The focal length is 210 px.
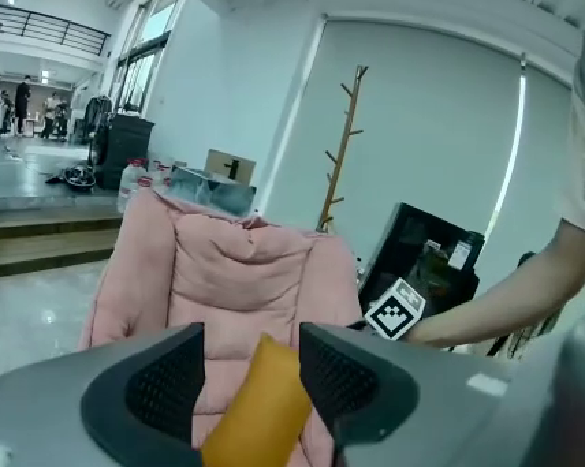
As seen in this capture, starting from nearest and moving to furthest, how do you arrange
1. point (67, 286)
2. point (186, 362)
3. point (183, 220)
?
point (186, 362) → point (183, 220) → point (67, 286)

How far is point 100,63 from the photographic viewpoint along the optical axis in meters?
2.434

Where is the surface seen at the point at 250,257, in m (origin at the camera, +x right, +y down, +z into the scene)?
(-0.100, 0.059, 0.492)

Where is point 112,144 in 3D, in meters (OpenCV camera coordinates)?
(-1.781, -0.926, 1.479)

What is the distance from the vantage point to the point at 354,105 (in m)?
1.017

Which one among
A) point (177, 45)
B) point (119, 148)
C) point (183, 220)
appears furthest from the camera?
point (177, 45)

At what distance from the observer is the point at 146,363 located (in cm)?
4.6

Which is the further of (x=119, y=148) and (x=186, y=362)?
(x=119, y=148)

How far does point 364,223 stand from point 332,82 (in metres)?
1.191

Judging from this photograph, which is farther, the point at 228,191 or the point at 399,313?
the point at 228,191

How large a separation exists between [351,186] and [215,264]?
1364mm

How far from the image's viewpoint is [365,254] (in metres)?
1.593

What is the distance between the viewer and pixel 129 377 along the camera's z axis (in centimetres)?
3.8

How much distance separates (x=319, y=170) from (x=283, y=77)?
2.775 ft

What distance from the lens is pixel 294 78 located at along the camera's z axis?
147.2 centimetres

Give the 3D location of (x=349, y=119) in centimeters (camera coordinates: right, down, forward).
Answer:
(32.3, -60.6, 103.3)

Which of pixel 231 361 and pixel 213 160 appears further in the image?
pixel 213 160

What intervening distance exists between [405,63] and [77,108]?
580.8 cm

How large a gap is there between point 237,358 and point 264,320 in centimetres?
12.9

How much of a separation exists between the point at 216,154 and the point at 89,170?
1.501 metres

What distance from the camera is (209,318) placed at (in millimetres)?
467

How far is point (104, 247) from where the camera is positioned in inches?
45.47

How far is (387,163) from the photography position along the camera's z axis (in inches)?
57.55
